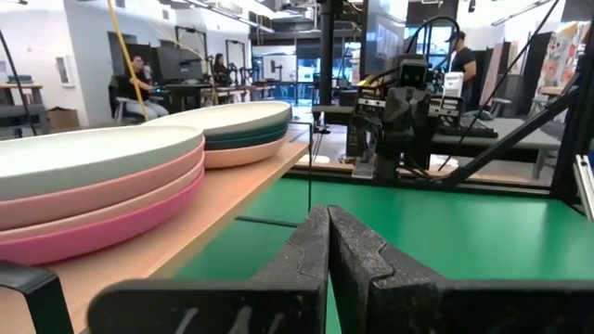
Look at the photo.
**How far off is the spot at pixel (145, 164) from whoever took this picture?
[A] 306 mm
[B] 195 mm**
[B] 195 mm

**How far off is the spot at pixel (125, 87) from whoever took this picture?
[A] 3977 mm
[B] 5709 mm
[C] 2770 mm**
[A] 3977 mm

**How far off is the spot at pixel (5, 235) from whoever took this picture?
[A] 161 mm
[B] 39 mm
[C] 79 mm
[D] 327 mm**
[A] 161 mm

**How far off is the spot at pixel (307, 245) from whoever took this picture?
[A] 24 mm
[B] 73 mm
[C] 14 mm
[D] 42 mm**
[B] 73 mm

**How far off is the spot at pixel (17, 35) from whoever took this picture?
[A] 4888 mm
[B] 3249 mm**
[A] 4888 mm

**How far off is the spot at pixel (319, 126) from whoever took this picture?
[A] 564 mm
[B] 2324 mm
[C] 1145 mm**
[C] 1145 mm

